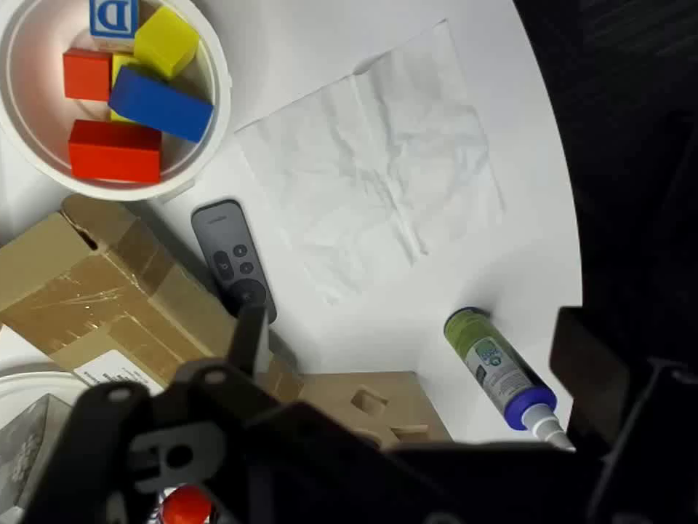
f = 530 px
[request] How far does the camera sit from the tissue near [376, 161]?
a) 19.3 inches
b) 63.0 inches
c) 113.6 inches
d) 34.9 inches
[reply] a
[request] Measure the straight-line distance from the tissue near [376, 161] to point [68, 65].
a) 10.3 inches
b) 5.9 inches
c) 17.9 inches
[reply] a
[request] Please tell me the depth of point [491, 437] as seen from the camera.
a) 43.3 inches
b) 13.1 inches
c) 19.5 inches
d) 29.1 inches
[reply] d
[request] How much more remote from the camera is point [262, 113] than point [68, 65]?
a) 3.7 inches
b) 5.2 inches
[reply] a
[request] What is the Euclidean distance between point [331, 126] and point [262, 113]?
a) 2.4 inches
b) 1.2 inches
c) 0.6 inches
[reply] a
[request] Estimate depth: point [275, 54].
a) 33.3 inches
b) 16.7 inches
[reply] b
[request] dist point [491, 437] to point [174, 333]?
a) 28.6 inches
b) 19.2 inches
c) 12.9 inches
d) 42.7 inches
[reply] b
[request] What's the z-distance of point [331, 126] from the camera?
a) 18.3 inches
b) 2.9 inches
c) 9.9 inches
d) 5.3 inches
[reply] a
